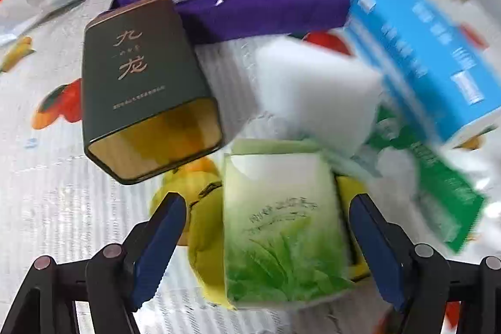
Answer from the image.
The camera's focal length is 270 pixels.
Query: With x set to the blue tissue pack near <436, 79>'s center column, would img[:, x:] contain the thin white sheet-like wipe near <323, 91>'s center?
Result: no
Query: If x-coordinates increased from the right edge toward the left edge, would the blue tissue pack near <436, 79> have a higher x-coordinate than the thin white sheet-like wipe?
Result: no
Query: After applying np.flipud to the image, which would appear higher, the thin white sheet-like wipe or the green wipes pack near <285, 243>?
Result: the green wipes pack
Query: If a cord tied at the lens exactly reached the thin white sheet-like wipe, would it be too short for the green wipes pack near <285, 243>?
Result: no
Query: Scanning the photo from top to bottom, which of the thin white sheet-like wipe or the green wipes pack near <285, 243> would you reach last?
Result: the green wipes pack
